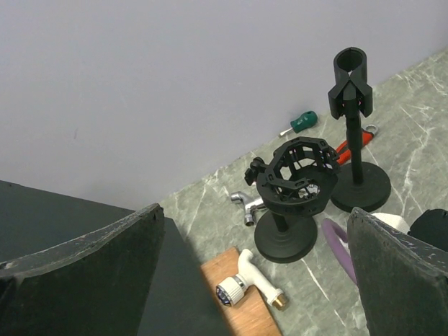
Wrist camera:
From the hand's current position, the cage-shaped holder at 297,187 is to the right.
The lateral move that lines the hand up with the clip stand at 361,191 is 167 millimetres right.
Relative to the gripper, the white tap fitting at 232,288 is on the left.
The fingertips would come level with the cage-shaped holder at 297,187 after a forward move of 126 millimetres.
